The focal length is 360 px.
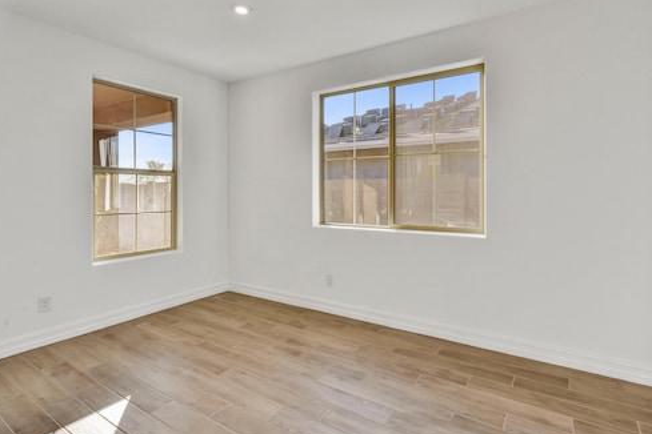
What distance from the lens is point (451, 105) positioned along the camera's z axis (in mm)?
3066

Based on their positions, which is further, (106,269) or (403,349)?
(106,269)

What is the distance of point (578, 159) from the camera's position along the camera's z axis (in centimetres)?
239

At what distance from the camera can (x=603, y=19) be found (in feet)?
7.30

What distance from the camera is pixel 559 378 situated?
2383 millimetres

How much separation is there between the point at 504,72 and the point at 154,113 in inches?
137

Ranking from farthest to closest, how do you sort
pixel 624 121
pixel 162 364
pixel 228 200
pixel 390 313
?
pixel 228 200 → pixel 390 313 → pixel 162 364 → pixel 624 121

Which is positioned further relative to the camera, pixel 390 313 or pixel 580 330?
pixel 390 313

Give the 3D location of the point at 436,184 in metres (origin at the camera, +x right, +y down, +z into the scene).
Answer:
(1.01, -0.30, 3.17)

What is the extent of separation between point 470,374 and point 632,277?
126 centimetres

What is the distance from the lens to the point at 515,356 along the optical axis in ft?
8.96

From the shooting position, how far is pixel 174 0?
2609 millimetres

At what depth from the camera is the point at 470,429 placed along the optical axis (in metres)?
1.93

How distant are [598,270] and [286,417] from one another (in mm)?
2242

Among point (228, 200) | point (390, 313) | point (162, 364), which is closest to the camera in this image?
point (162, 364)

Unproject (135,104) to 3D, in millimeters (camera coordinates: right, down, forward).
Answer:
(-1941, -1173, 3795)

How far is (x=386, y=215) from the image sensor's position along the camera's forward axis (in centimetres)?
351

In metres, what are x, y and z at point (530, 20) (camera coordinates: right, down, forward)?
(1.54, -1.49, 2.50)

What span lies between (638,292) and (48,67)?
4.75 metres

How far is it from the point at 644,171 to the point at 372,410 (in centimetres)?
229

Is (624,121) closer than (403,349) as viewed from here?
Yes

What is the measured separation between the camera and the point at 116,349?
3.09 metres

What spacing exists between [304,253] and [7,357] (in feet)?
8.14
